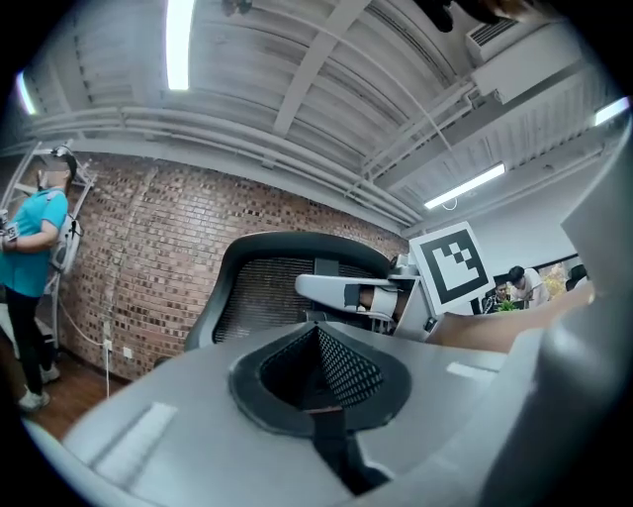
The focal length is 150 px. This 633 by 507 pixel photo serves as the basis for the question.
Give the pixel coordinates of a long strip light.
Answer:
[180,45]

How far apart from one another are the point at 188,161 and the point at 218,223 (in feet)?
2.874

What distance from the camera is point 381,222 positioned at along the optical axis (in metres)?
2.536

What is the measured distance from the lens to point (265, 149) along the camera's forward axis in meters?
1.319

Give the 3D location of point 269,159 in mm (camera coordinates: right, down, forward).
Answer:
(-521, -1025, 1462)

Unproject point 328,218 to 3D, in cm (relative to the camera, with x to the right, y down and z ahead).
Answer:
(16.6, -46.0, 198.4)

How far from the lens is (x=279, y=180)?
1.744m

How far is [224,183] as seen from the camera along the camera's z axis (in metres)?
1.398

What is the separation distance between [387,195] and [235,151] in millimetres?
1993

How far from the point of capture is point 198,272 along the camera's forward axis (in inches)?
43.63

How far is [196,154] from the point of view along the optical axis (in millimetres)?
1266

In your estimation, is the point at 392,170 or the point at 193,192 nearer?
the point at 193,192

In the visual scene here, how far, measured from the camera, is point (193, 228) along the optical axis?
45.72 inches

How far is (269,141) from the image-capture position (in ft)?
4.078

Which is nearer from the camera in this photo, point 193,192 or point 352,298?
point 352,298

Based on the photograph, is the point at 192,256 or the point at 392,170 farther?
the point at 392,170

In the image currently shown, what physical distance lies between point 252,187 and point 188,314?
1.435 meters

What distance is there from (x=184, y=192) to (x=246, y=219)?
2.393 feet
